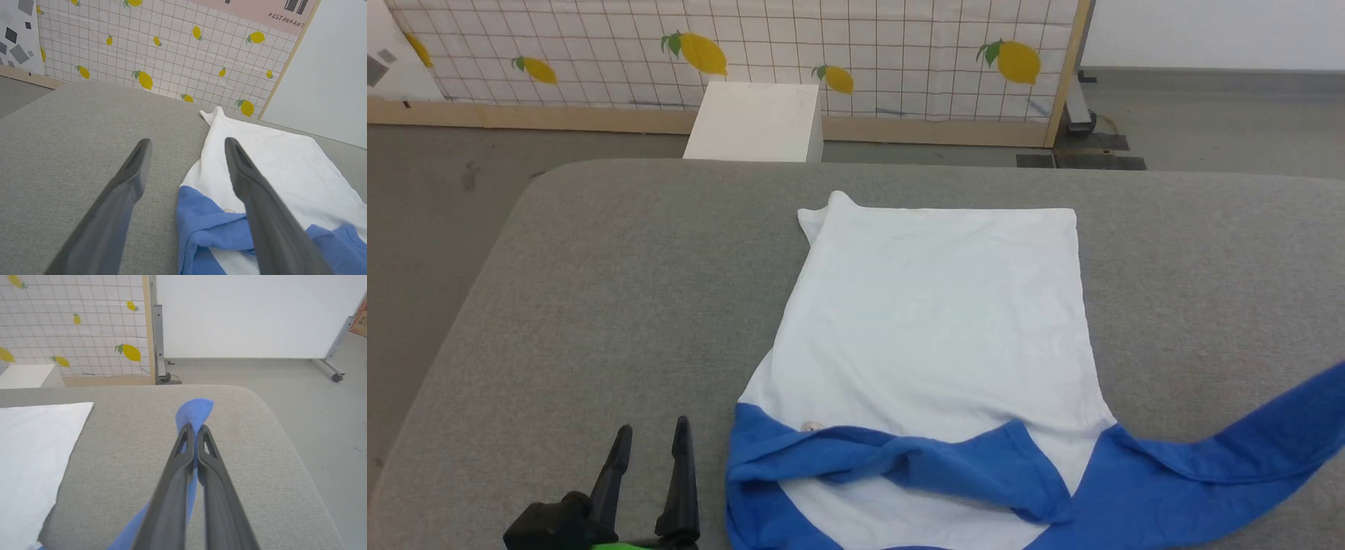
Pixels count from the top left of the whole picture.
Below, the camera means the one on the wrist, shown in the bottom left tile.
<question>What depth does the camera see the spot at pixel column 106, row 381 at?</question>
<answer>Depth: 101.4 cm.</answer>
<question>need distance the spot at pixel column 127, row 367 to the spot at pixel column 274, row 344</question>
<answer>roughly 88.6 cm</answer>
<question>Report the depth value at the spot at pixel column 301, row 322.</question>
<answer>About 105.3 cm.</answer>
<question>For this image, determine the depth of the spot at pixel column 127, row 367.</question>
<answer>Close to 97.0 cm.</answer>
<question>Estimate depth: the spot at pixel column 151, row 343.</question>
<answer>Close to 89.2 cm.</answer>
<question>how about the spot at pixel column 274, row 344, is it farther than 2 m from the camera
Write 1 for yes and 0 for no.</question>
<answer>0</answer>
